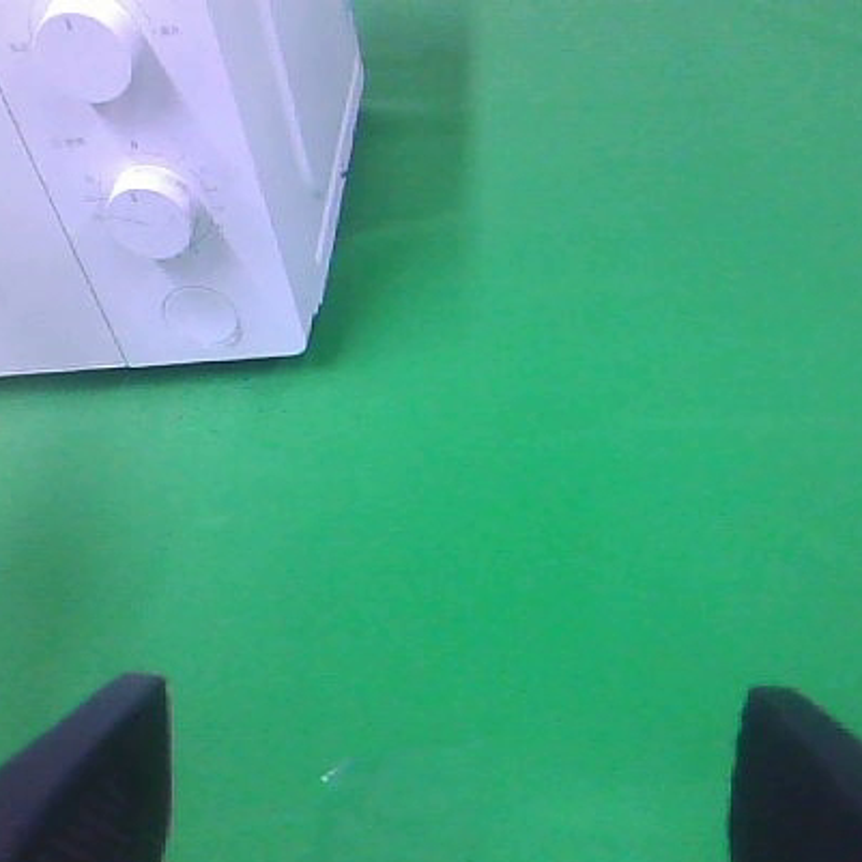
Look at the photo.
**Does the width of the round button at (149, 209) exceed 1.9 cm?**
Yes

